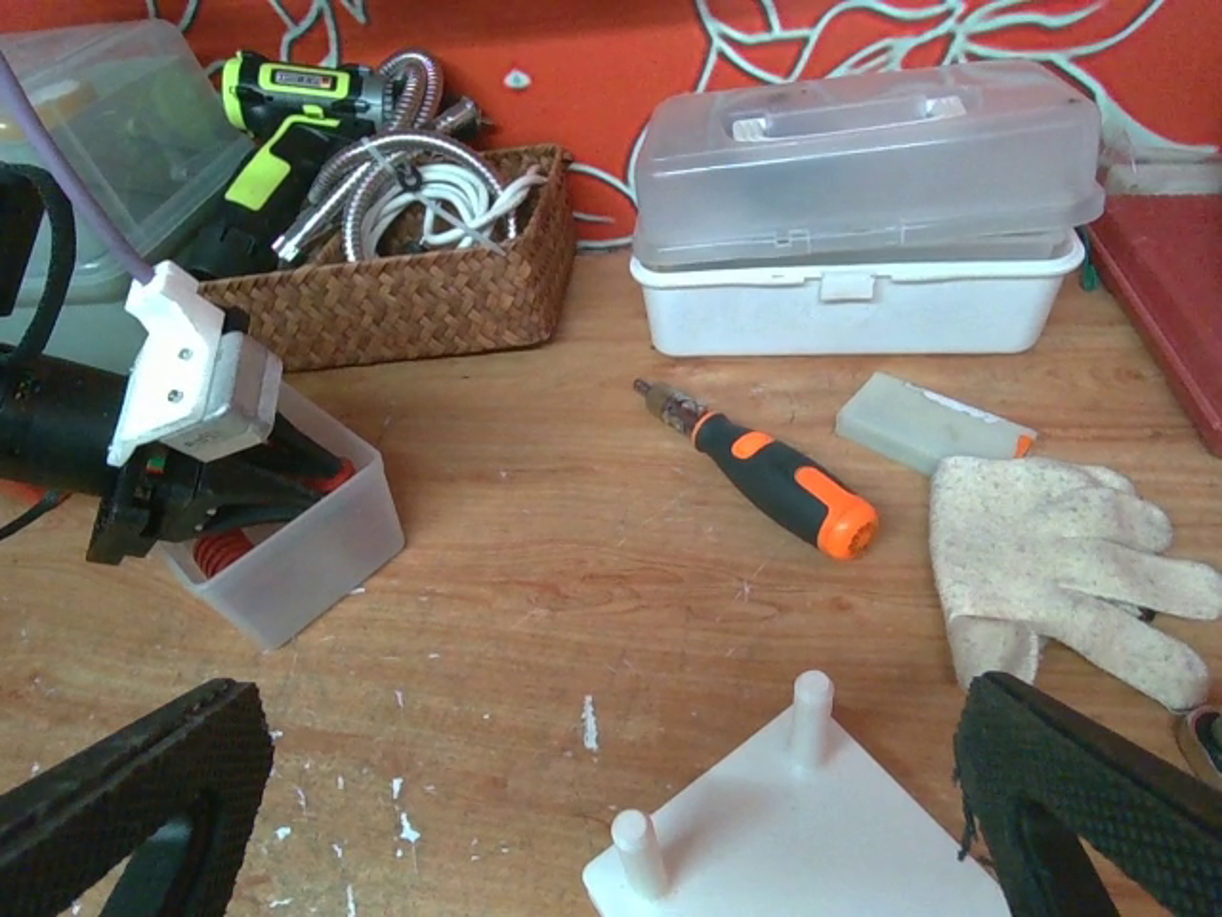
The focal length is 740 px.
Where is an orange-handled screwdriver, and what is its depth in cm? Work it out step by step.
Position in the image: (774, 467)
Edges: (734, 487), (771, 436)
Apparent span = √((771 − 734)² + (487 − 436)²) = 63 px
True span ≈ 3.4 cm
Depth = focal length × true span ÷ apparent span = 740 × 3.4 ÷ 63 = 39.9 cm
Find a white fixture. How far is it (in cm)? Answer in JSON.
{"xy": [783, 849], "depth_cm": 27.8}
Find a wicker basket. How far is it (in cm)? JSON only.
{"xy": [411, 276], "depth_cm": 49.9}
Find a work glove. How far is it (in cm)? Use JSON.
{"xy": [1070, 554], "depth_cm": 34.2}
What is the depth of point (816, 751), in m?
0.289
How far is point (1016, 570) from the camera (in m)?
0.343
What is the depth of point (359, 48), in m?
0.598
